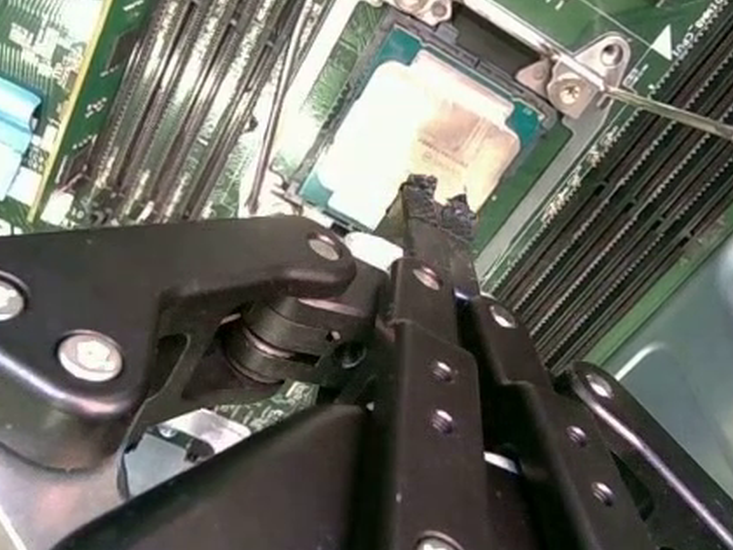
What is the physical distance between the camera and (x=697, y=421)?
18.0 cm

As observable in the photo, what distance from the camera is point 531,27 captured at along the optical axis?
0.17m

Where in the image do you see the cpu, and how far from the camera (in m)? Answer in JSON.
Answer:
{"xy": [411, 130], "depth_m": 0.178}

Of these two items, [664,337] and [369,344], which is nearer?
[369,344]

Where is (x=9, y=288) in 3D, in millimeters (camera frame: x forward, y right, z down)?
(71, -37, 1)

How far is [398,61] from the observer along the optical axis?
0.17 m

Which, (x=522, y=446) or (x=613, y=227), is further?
(x=613, y=227)

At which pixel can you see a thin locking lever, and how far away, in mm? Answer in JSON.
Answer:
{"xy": [716, 130], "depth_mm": 130}

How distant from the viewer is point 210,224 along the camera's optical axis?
102 millimetres

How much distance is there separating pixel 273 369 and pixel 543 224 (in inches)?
4.49

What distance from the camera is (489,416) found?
0.348 ft

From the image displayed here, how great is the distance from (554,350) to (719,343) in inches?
1.93

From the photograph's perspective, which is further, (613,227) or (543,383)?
(613,227)

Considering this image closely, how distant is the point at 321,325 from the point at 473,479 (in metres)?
0.04

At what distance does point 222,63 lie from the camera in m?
0.18

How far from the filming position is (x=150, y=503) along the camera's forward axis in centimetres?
6.2

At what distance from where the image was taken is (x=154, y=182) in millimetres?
194

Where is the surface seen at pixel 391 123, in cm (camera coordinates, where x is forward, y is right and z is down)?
(17.7, 0.6, -3.9)

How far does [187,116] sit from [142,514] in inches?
5.58
